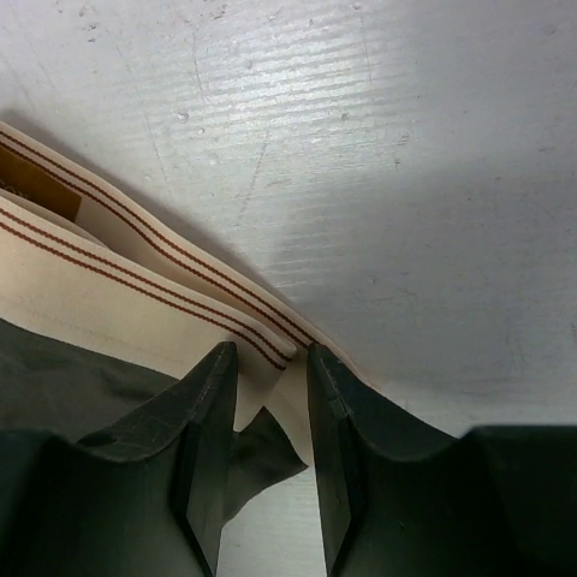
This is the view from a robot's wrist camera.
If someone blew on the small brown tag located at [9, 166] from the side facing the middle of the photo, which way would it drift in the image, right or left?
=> Left.
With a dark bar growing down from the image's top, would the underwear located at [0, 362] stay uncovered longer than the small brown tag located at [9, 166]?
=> Yes.
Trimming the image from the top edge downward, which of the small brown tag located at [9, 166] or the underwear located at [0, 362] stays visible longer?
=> The underwear.
